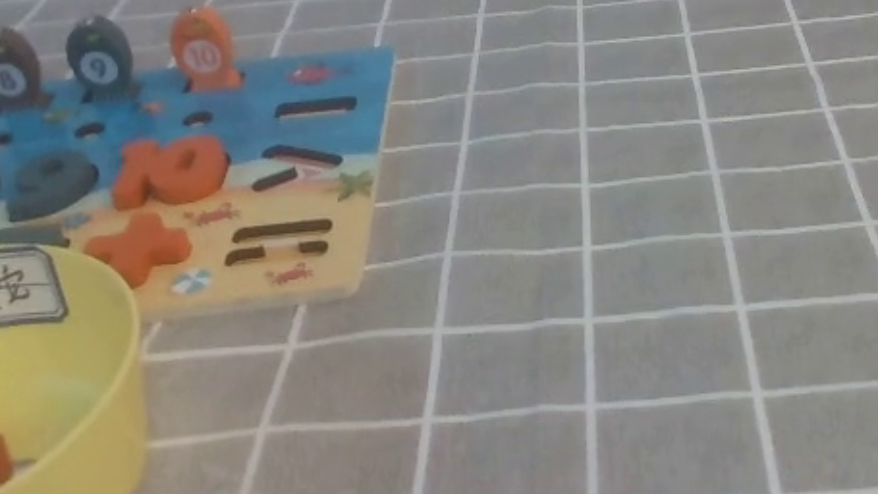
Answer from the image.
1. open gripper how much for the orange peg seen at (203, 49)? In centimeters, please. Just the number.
2.6
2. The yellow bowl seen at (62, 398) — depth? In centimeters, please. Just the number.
35.7
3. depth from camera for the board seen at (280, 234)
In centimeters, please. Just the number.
41.6
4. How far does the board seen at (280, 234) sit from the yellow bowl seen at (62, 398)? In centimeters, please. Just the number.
9.3
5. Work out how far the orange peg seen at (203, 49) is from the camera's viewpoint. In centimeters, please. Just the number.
50.3
